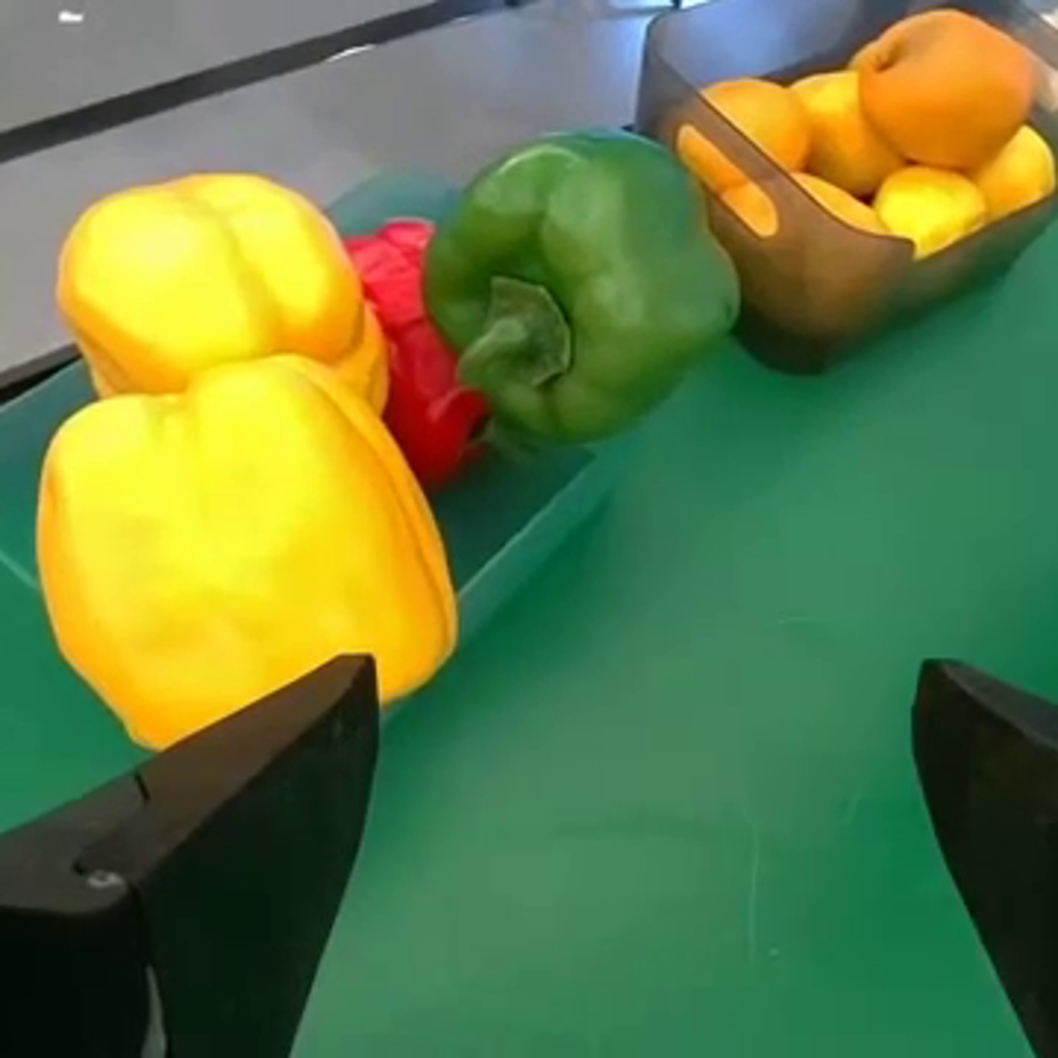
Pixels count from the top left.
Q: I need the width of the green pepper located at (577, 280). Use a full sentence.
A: The green pepper located at (577, 280) is approximately 7.3 centimetres in width.
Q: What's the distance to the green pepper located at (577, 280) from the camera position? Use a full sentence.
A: The range from the camera to the green pepper located at (577, 280) is 22.5 centimetres.
